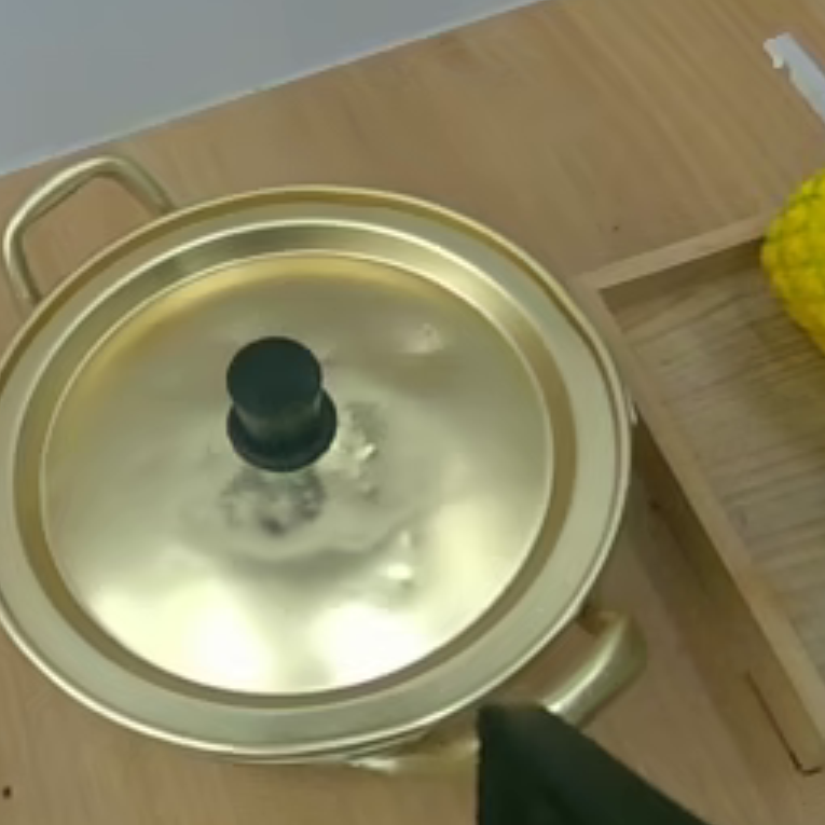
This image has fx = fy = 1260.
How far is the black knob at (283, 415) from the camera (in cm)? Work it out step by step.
Actual size ≈ 3.4 cm
Endpoints: (283, 338), (283, 473)
Size in the image = 473 − 338 = 135 px
Distance from the camera = focal length × actual size ÷ size in the image = 1260 × 3.4 ÷ 135 = 31.7 cm
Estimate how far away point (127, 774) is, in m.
0.361
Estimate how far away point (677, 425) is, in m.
0.386
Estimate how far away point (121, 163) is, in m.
0.366
